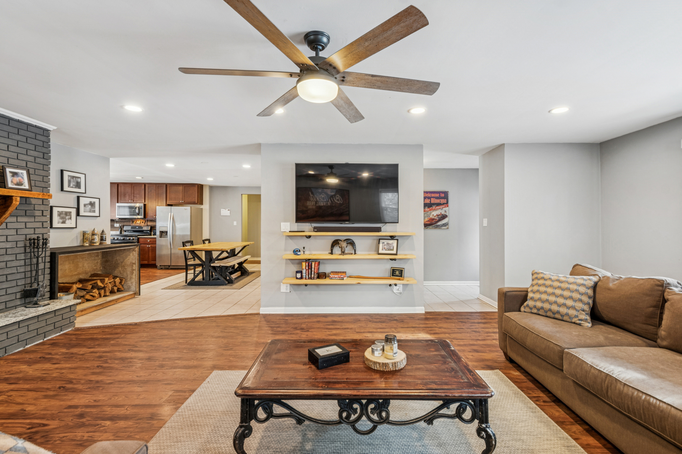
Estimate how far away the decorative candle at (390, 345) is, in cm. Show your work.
Endpoints: (390, 333), (390, 359)
Actual span ≈ 13.6 cm
Span in the image = 359 - 333 = 26 px
Focal length ≈ 280 px
Distance = focal length × actual span / span in the image = 280 × 13.6 / 26 = 146.5 cm
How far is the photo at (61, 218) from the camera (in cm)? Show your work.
Endpoints: (50, 216), (76, 216)
Actual span ≈ 36.9 cm
Span in the image = 76 - 50 = 26 px
Distance = focal length × actual span / span in the image = 280 × 36.9 / 26 = 397.4 cm
